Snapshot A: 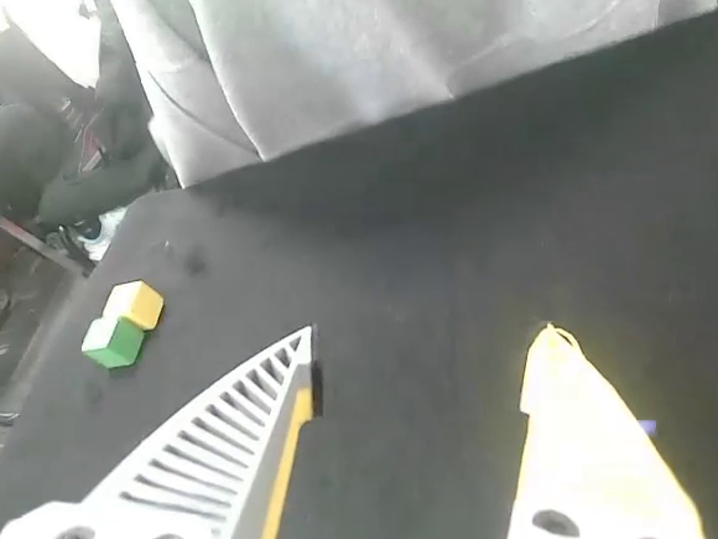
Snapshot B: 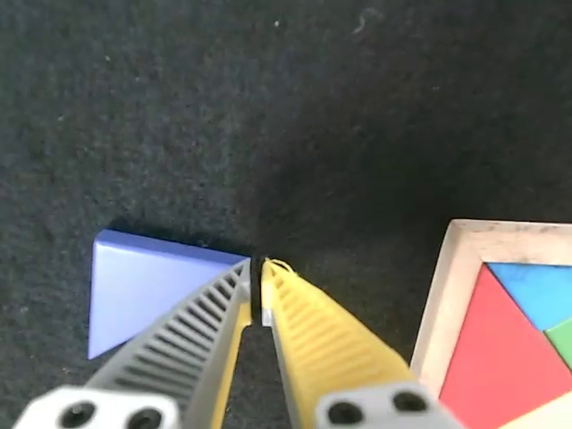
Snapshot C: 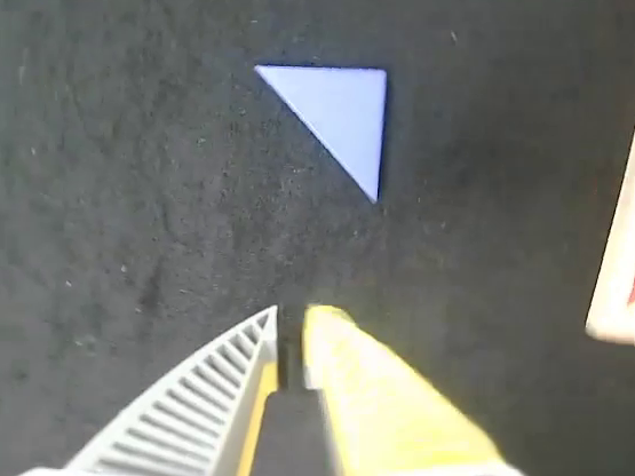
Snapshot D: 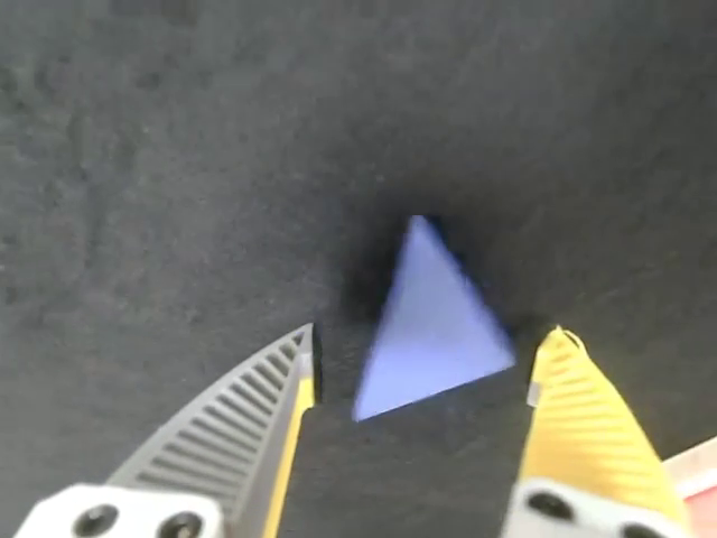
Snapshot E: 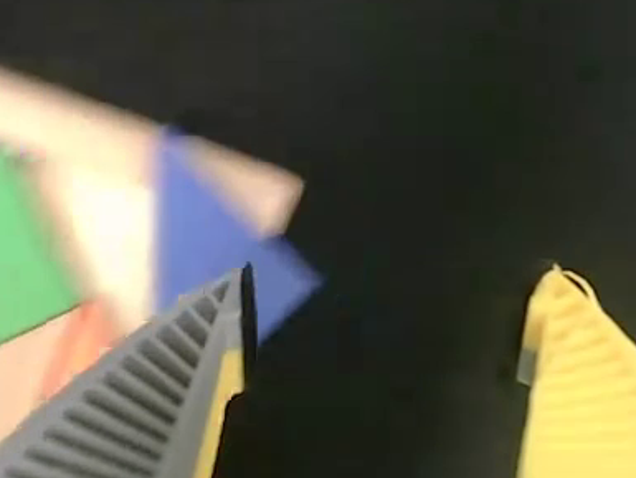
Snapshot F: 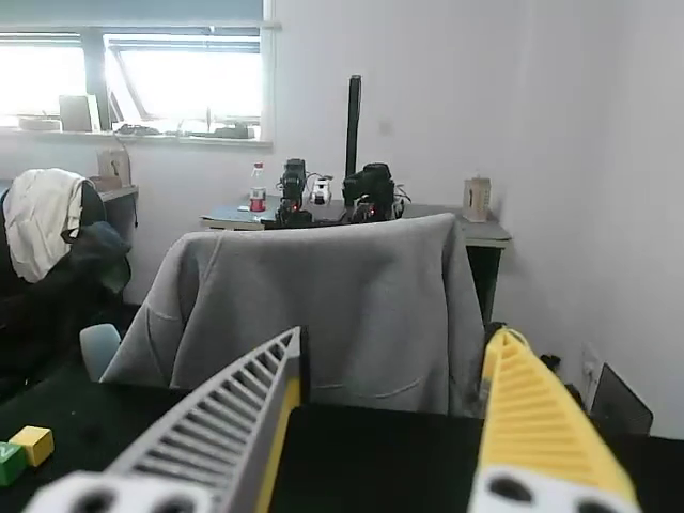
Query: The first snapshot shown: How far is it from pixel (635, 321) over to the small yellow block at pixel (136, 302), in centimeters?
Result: Around 38.3 cm, point to point.
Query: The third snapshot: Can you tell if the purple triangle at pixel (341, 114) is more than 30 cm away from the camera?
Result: no
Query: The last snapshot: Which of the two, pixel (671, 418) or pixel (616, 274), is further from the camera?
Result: Pixel (616, 274) is the more distant one.
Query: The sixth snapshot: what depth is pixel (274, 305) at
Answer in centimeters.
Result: Maybe 63.0 cm.
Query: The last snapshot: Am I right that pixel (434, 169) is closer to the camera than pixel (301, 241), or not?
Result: no
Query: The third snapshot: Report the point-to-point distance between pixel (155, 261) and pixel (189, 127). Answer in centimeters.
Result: I get 5.8 cm.
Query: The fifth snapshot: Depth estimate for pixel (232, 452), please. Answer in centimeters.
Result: Depth: 19.1 cm.
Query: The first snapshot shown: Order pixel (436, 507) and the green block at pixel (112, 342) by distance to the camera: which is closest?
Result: It looks like pixel (436, 507) is nearer.
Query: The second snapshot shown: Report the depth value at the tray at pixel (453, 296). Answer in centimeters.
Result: Roughly 13.1 cm from the viewpoint.
